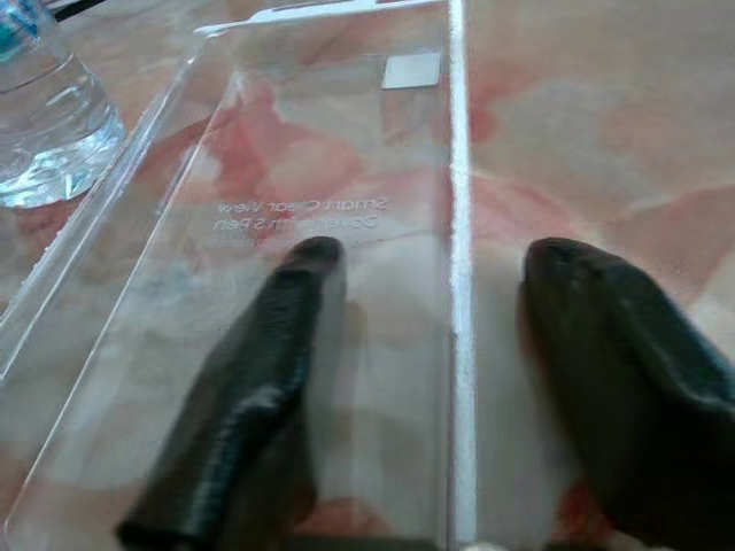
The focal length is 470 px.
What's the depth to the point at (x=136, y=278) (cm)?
13.1 cm
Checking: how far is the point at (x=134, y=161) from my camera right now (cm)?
16.5 cm
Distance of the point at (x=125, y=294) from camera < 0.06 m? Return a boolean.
False
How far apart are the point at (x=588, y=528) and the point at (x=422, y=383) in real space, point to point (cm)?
3.7 cm
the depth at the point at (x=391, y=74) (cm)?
17.7 cm
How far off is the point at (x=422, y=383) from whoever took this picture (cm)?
9.4 cm
